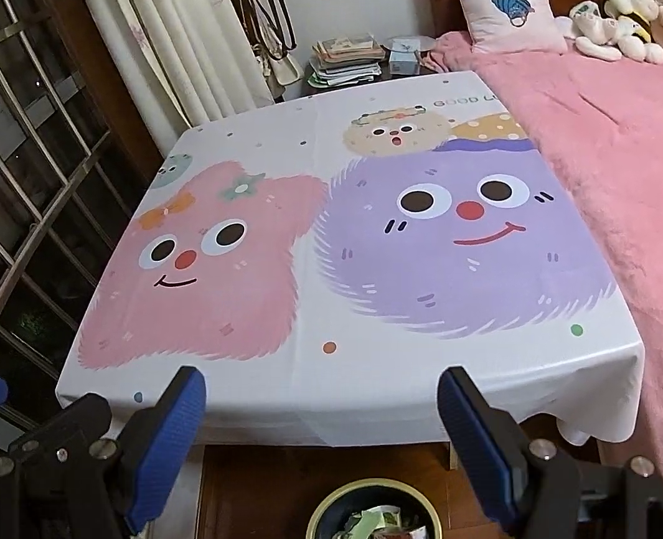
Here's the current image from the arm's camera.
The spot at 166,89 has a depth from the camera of 29 in.
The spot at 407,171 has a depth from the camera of 20 in.
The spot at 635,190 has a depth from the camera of 21 in.
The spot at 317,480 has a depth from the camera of 34 in.
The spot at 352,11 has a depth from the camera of 50 in.
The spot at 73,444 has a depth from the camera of 4 in.
